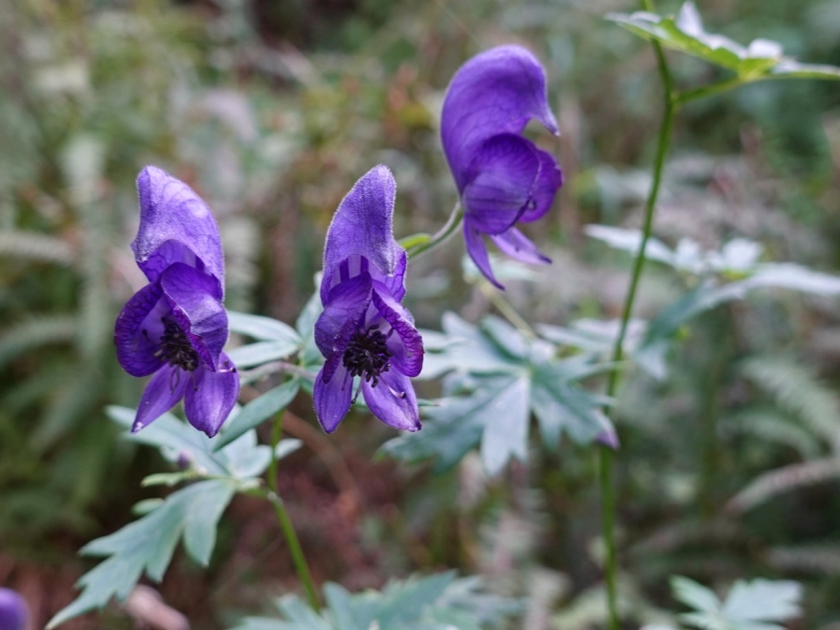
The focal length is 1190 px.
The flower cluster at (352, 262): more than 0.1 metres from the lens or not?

yes

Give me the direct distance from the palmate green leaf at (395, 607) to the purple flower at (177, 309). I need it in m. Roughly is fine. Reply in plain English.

I get 0.06 metres.

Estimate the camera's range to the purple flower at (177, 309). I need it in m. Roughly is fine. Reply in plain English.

About 0.16 metres.

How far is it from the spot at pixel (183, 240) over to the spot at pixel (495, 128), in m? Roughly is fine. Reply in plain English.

roughly 0.06 metres

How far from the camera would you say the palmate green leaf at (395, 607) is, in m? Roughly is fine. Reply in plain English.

I'd say 0.19 metres.

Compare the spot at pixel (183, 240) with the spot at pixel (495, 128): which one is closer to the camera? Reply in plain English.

The spot at pixel (183, 240), by the look of it.

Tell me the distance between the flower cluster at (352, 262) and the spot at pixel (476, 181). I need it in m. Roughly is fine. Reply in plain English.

roughly 0.03 metres

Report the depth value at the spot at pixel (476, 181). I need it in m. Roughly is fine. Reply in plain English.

The spot at pixel (476, 181) sits about 0.19 metres away.

